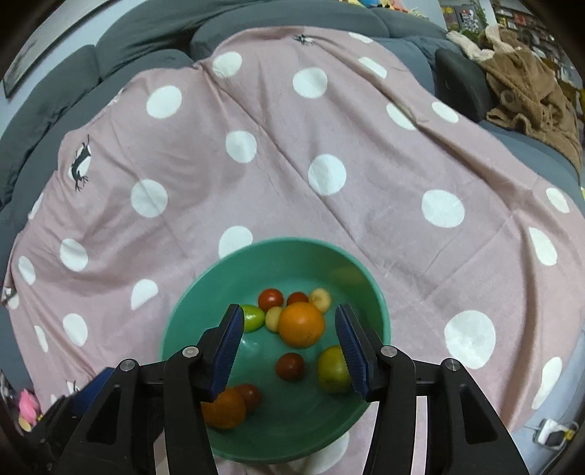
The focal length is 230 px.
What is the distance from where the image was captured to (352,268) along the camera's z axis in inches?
7.14

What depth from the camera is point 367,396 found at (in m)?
0.064

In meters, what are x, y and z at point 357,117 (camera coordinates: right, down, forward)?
(0.111, -0.224, 0.322)

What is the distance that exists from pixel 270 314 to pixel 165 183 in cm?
28.4

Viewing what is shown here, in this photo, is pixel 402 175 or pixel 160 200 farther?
pixel 160 200

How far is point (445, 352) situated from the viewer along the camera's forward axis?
17.7 centimetres

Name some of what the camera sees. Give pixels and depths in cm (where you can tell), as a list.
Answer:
- brown garment (530, 95)
- yellow-green fruit (332, 368): 16.4 cm
- grey sofa (146, 33)
- green bowl (351, 266): 18.3 cm

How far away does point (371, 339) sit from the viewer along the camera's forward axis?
0.087m

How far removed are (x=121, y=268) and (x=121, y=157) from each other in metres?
0.200

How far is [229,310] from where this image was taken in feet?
0.359

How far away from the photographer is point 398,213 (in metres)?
0.296

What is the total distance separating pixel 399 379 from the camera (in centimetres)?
6.0

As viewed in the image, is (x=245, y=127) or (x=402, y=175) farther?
(x=245, y=127)

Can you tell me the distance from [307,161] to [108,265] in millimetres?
409

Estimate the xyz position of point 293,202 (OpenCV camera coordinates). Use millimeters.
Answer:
(4, -82, 378)

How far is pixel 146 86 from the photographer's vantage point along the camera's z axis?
270 millimetres

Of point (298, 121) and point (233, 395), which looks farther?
point (298, 121)

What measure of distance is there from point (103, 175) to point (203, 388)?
1.325ft
